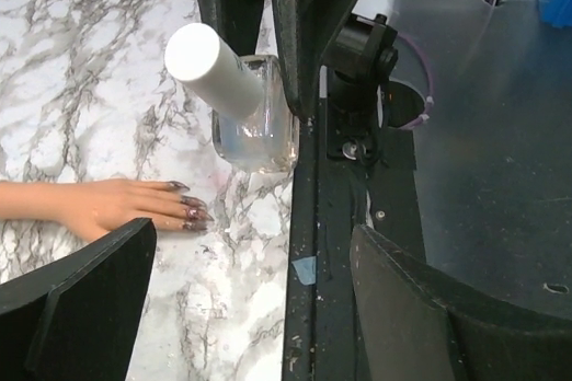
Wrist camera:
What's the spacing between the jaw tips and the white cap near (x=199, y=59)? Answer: About 6.7 cm.
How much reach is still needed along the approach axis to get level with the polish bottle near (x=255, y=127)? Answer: About 1.7 cm.
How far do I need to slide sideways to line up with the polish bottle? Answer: Right 0.3 cm.
